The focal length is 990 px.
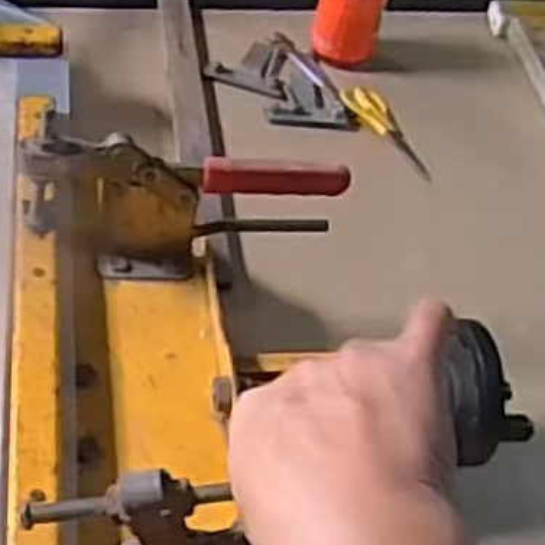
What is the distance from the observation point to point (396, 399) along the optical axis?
0.371m

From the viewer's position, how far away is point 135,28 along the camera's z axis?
1.057 meters

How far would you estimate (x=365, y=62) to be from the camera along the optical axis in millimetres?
1059

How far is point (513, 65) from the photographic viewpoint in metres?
1.077

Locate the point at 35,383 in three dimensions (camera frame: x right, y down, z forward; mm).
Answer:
(-150, 71, 614)

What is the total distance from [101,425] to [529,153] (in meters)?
0.540

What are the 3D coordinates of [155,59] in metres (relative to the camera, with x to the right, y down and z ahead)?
(-0.122, -0.220, 1.019)

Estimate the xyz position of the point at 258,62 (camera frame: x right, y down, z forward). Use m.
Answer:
(-0.017, -0.218, 1.039)

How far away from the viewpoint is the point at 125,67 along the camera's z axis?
101.1 cm

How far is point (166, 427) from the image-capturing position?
0.646m

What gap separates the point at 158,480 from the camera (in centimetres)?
44.5

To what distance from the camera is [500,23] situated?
1128mm

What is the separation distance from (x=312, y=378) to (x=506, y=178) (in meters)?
0.618

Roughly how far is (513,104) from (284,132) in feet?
0.784

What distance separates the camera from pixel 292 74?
1.034m

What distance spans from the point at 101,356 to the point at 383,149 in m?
0.410

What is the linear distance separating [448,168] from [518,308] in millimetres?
166
